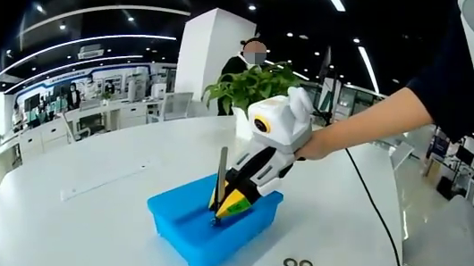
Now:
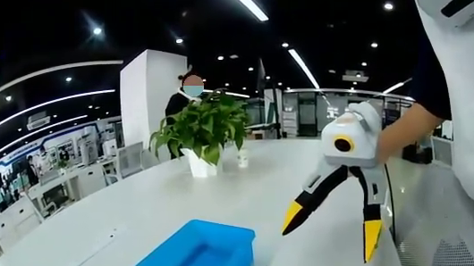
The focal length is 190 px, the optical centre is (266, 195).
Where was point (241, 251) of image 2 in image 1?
[265, 209]
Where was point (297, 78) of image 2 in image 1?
[360, 76]
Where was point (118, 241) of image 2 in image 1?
[149, 172]
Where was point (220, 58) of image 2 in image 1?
[289, 35]
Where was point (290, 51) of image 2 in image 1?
[359, 48]
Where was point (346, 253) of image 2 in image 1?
[357, 247]
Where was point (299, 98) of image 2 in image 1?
[356, 96]
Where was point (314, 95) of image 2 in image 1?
[371, 98]
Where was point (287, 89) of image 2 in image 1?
[347, 84]
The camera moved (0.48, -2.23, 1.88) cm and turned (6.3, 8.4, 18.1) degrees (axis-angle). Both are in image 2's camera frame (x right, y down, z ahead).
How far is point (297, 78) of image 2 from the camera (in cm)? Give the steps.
In image 1: (360, 76)
Lens distortion: too large to triangulate
Depth by eye ~ 491.0 cm
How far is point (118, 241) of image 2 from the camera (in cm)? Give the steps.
In image 1: (149, 172)
Lens distortion: too large to triangulate
Depth by eye ~ 32.7 cm
